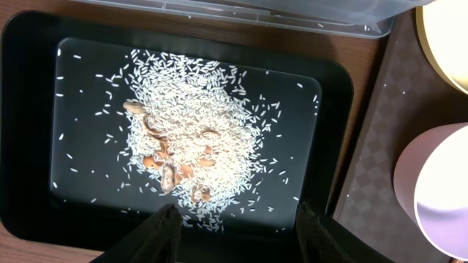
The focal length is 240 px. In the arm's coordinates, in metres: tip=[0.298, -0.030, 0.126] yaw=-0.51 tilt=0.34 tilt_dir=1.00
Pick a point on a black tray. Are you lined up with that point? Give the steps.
Black tray: at (74, 225)
Where the gripper would land: (232, 151)
Gap right in the picture ≈ -0.149 m
Gap up in the picture ≈ -0.071 m
Picture right, in the arm's axes = (cos(yaw), sin(yaw)) = (cos(-0.51), sin(-0.51)) = (0.873, -0.488)
Picture up, in the arm's axes = (-sin(yaw), cos(yaw)) = (0.488, 0.873)
Move = gap right · picture right + gap up · picture up = -0.149 · (0.873, -0.488) + (-0.071) · (0.488, 0.873) = (-0.165, 0.011) m
Goal = tip + move = (0.298, -0.030) + (-0.165, 0.011) = (0.133, -0.019) m
Distance to move = √((-0.165)² + 0.011²) = 0.165 m
Lined up (within 0.02 m)? 0.165 ≥ 0.02, so no
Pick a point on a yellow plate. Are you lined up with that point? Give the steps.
Yellow plate: at (442, 15)
Where the gripper would land: (232, 151)
Gap right in the picture ≈ 0.182 m
Gap up in the picture ≈ 0.123 m
Picture right, in the arm's axes = (cos(yaw), sin(yaw)) = (cos(-0.51), sin(-0.51)) = (0.873, -0.488)
Picture up, in the arm's axes = (-sin(yaw), cos(yaw)) = (0.488, 0.873)
Move = gap right · picture right + gap up · picture up = 0.182 · (0.873, -0.488) + 0.123 · (0.488, 0.873) = (0.219, 0.019) m
Goal = tip + move = (0.298, -0.030) + (0.219, 0.019) = (0.517, -0.011) m
Distance to move = √(0.219² + 0.019²) = 0.220 m
Lined up (within 0.02 m)? 0.220 ≥ 0.02, so no
